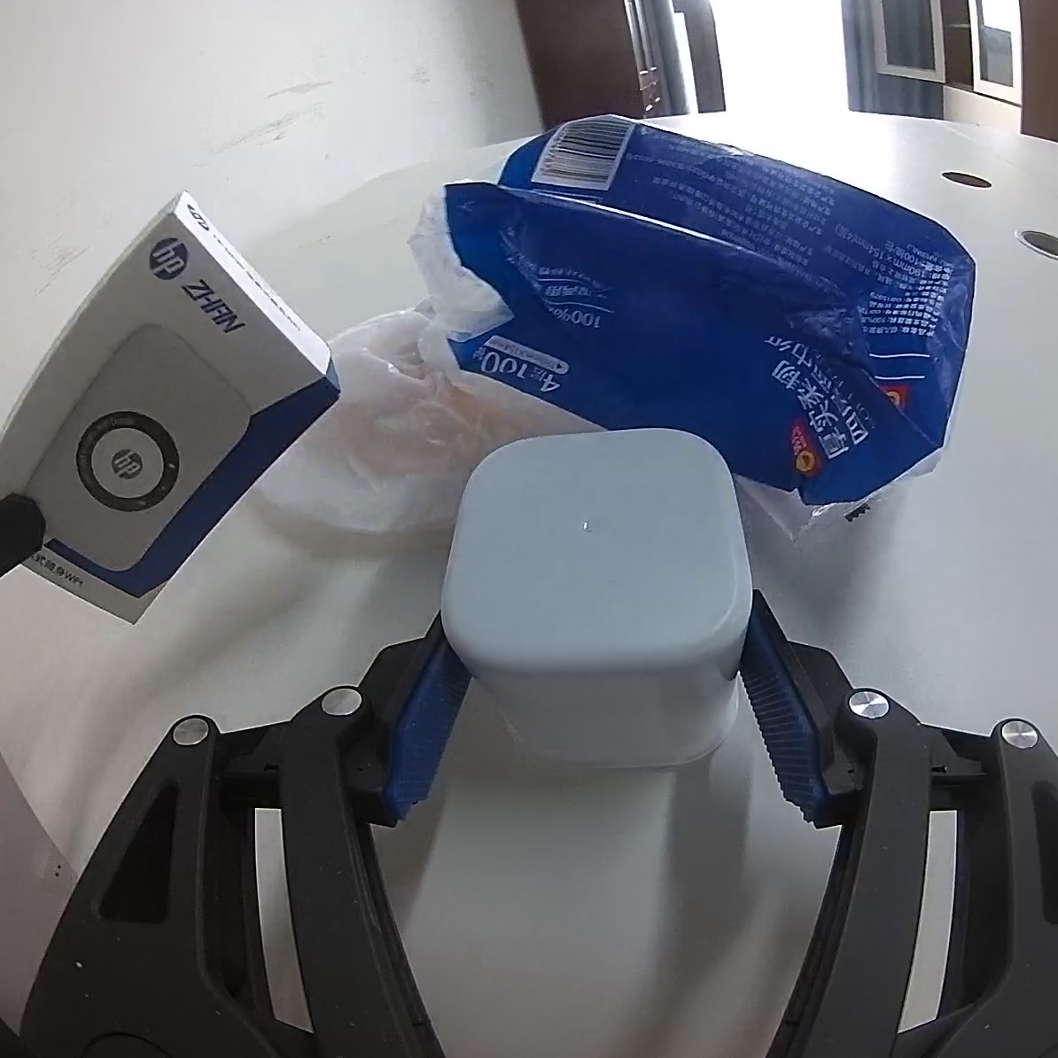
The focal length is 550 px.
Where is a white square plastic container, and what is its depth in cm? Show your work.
Position in the image: (597, 592)
Opposite edges: (443, 597), (750, 597)
Size in the image = 750 − 443 = 307 px
Real size ≈ 5.4 cm
Distance from the camera = focal length × real size / size in the image = 550 × 5.4 / 307 = 9.7 cm
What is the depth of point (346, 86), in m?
0.901
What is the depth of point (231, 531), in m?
0.229
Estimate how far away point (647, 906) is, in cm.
10.0
